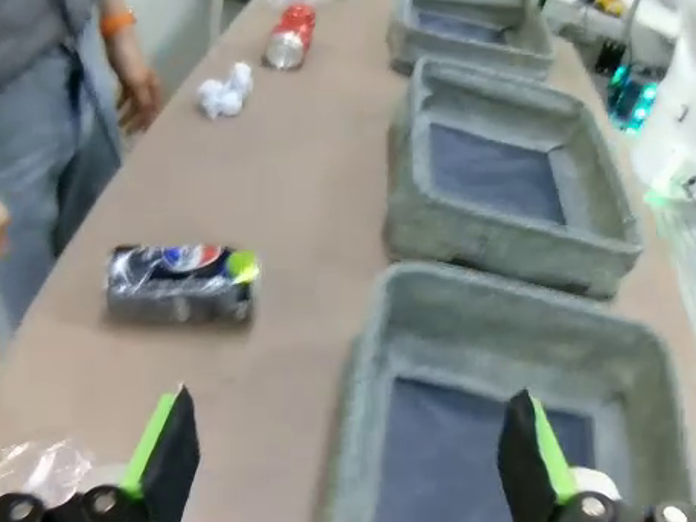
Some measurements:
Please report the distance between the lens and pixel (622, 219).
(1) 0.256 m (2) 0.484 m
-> 2
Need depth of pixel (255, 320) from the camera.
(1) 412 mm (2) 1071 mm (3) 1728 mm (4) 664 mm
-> 1
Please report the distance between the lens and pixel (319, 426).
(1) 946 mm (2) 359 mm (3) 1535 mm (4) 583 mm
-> 2
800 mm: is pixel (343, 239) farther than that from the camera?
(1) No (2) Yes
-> 1
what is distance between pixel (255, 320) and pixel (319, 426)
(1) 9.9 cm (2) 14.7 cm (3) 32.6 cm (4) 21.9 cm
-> 1
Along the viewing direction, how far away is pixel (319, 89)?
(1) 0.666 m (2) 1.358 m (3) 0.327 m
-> 1
